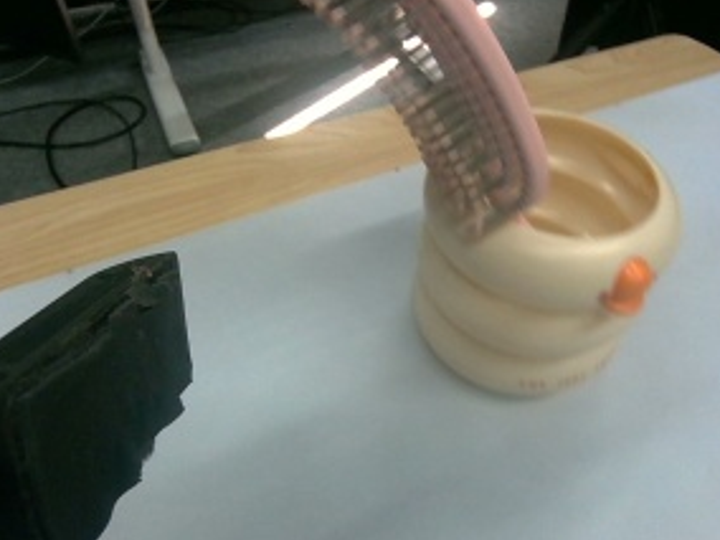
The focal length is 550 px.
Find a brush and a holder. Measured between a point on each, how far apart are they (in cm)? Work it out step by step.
Brush: pixel (444, 72), depth ~ 14.6 cm
Holder: pixel (548, 287), depth ~ 19.4 cm
Offset in the image plane ~ 7.2 cm
Depth offset = 19.4 - 14.6 = 4.8 cm
Total distance = sqrt(offset in the image plane**2 + depth offset**2) = sqrt(7.2**2 + 4.8**2) = 8.7 cm
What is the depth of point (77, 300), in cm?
7.2
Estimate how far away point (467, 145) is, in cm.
16.5
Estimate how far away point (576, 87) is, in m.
0.490
